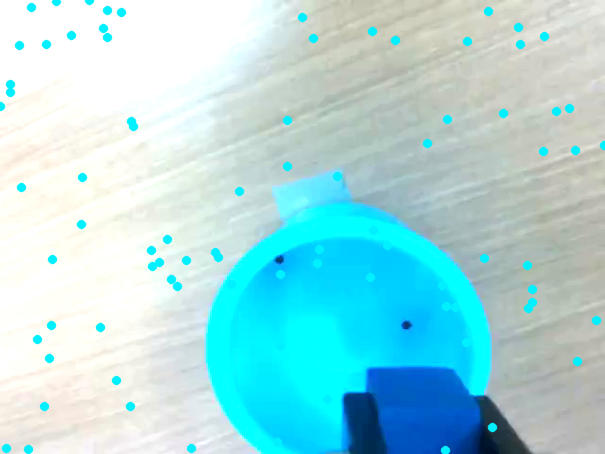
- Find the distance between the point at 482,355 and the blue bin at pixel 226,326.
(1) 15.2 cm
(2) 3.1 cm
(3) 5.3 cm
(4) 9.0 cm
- (4) 9.0 cm
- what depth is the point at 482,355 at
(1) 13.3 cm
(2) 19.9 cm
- (2) 19.9 cm
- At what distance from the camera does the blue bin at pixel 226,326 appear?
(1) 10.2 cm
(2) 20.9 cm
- (2) 20.9 cm
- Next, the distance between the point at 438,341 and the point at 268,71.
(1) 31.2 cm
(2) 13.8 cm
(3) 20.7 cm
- (2) 13.8 cm
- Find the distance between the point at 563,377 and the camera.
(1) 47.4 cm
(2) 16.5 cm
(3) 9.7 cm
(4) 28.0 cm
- (4) 28.0 cm
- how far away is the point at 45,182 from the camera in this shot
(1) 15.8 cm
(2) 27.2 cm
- (2) 27.2 cm
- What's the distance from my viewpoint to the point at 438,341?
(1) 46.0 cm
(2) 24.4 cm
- (2) 24.4 cm
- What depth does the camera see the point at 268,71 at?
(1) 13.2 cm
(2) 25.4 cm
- (2) 25.4 cm
